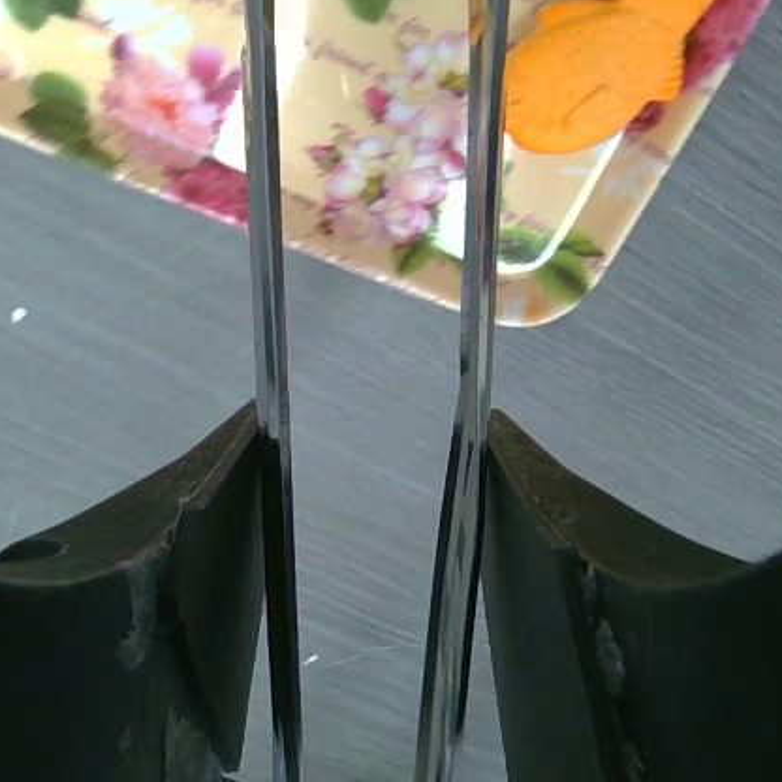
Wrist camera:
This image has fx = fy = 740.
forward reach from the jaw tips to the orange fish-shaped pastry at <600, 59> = 8.6 cm.
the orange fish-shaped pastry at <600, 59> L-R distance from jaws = Right: 5.5 cm.
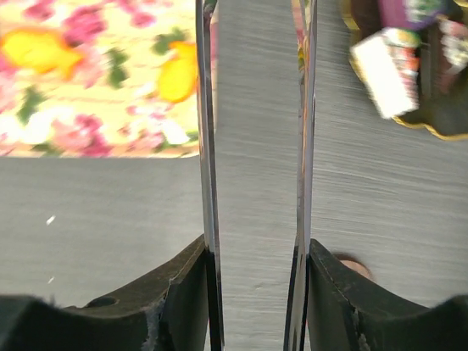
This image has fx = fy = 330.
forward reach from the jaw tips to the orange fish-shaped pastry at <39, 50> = 20.6 cm.
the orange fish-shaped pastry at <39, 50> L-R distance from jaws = Left: 19.6 cm.
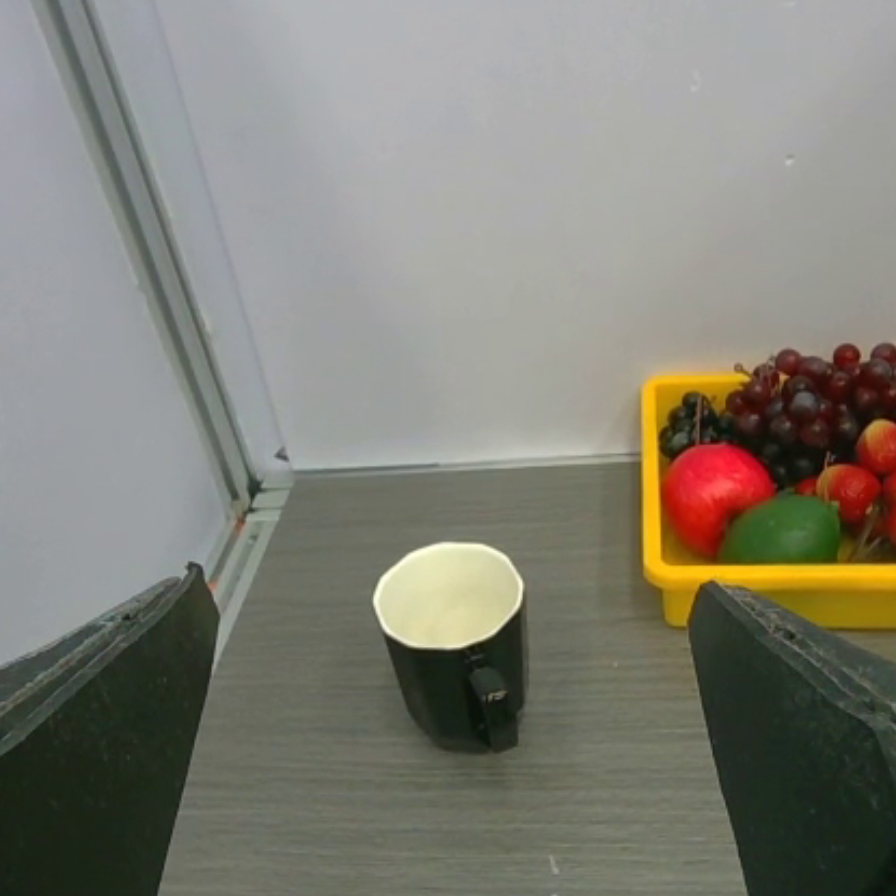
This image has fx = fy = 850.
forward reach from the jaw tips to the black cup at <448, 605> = 19.7 cm.
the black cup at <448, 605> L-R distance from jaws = Left: 1.3 cm.
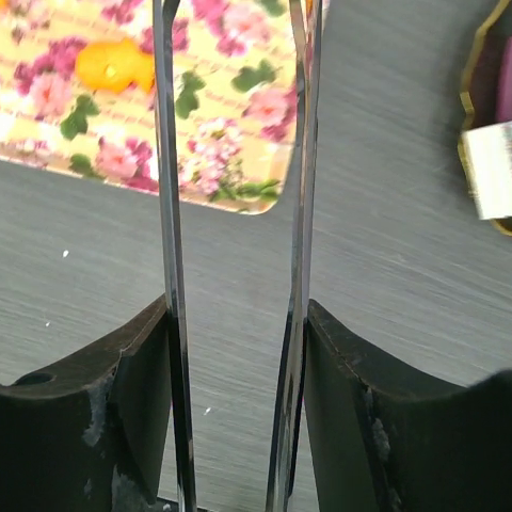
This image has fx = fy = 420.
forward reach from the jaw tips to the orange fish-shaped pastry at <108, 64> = 21.8 cm.
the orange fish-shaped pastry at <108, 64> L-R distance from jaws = Left: 9.8 cm.
